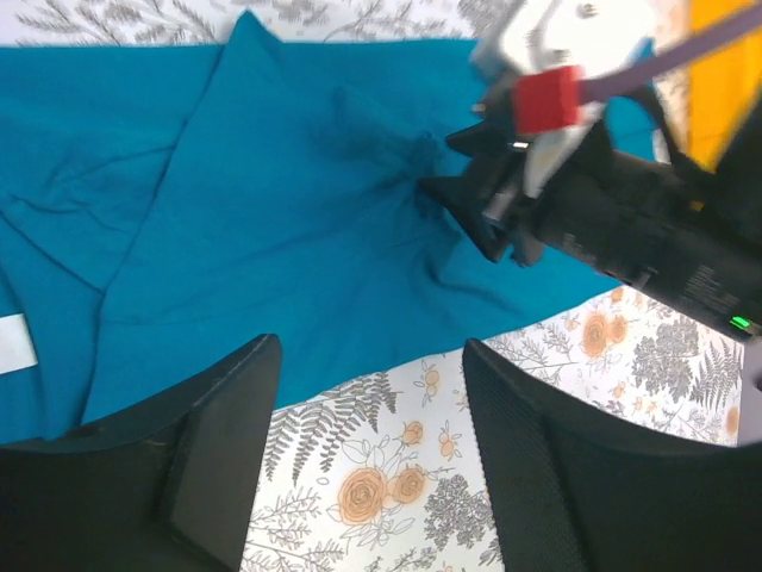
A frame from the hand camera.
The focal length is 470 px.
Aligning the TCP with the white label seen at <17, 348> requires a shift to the left.
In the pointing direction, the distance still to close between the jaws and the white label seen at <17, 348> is 3.5cm.
